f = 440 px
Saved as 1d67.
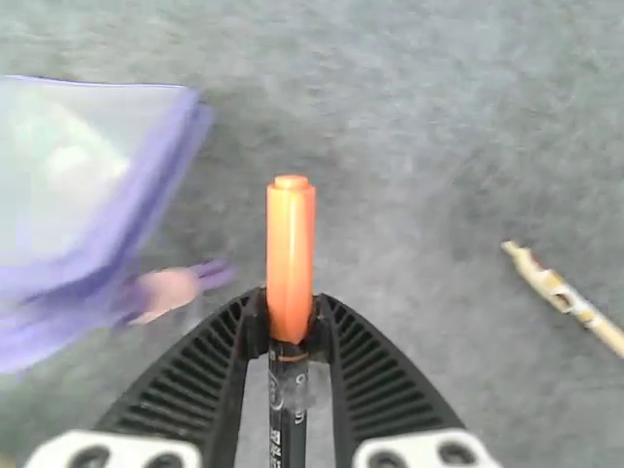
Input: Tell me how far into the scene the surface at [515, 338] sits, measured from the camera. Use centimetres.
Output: Its depth is about 29 centimetres.
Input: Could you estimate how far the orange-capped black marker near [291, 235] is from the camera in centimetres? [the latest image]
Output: It's roughly 11 centimetres from the lens.
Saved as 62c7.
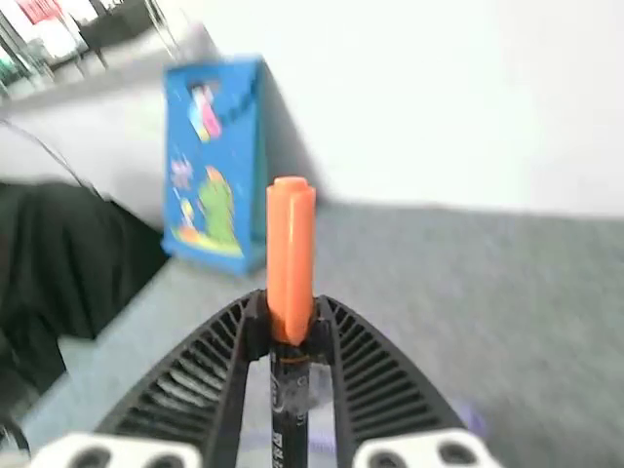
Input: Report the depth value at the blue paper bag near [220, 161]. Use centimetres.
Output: It's 59 centimetres away.
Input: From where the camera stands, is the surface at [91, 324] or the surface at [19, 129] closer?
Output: The surface at [91, 324] is nearer the lens.
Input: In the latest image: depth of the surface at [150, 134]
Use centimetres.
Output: The depth is 82 centimetres.
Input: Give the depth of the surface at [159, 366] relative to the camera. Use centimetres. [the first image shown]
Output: It's about 10 centimetres away.
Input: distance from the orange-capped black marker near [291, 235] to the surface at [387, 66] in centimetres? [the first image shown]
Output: Around 23 centimetres, point to point.
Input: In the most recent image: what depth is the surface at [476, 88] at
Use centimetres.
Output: The camera is 42 centimetres from the surface at [476, 88].
